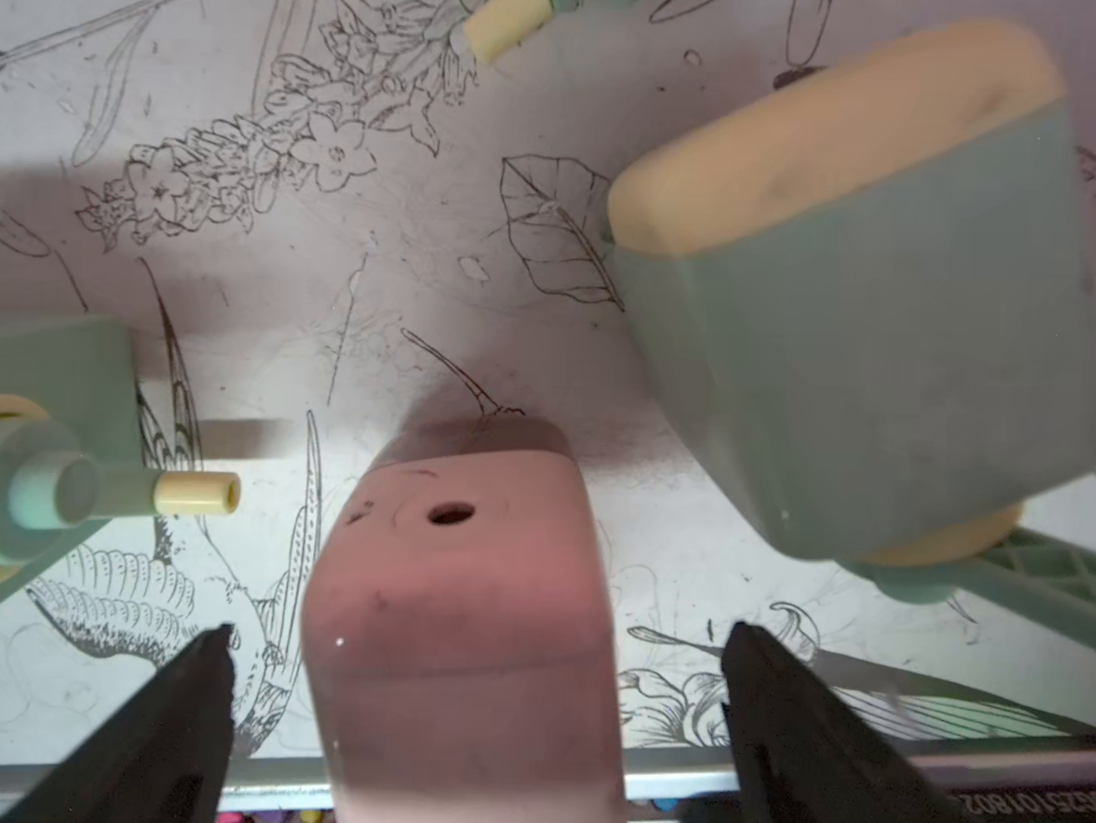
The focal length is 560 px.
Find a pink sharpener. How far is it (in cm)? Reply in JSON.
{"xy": [456, 605], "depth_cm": 9.0}
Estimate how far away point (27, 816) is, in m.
0.061
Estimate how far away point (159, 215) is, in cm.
16.1
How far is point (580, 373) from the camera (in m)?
0.162
